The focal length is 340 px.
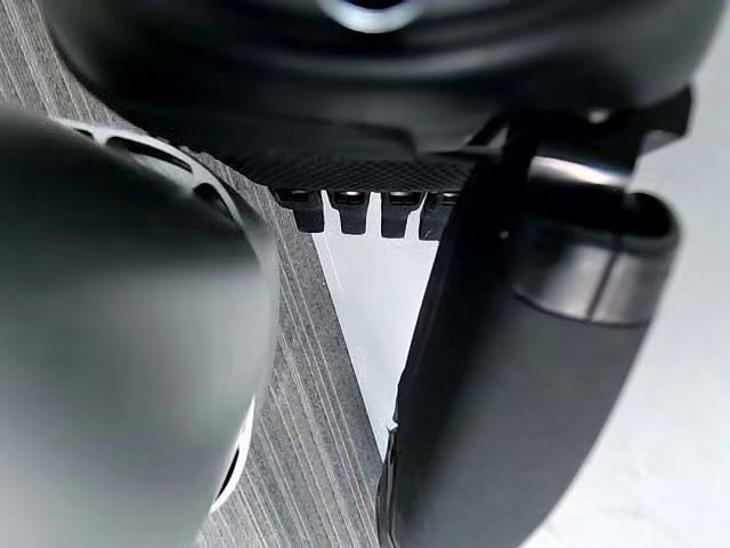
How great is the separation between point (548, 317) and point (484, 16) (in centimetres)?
3.5

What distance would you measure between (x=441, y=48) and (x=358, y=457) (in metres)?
0.733

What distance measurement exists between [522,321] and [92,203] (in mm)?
62

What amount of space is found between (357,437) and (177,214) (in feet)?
2.218

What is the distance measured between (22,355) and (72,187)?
0.94 inches

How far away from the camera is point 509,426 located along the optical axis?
47 millimetres

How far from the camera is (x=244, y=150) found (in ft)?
0.203

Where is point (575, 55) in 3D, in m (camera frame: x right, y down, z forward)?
(0.024, -0.029, 0.042)

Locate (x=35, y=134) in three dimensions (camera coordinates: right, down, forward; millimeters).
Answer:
(-54, -24, 52)

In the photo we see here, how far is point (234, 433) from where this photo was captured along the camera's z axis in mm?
77

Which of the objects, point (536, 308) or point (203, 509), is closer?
point (536, 308)

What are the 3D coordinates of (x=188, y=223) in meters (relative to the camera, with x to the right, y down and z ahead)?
(-0.040, -0.014, 0.070)

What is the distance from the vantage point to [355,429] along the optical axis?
0.667 meters

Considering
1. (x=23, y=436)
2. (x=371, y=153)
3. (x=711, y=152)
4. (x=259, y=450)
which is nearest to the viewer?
(x=23, y=436)

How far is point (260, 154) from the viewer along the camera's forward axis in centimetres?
6.4

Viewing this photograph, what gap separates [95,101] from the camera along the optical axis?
1.547 feet

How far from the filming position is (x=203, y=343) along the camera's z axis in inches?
2.52

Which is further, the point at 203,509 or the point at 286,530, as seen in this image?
the point at 286,530

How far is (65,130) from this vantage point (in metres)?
0.066

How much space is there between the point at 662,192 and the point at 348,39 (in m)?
0.096

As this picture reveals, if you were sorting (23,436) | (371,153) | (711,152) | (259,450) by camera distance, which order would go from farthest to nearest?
(259,450), (711,152), (371,153), (23,436)

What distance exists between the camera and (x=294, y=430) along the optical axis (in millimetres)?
622
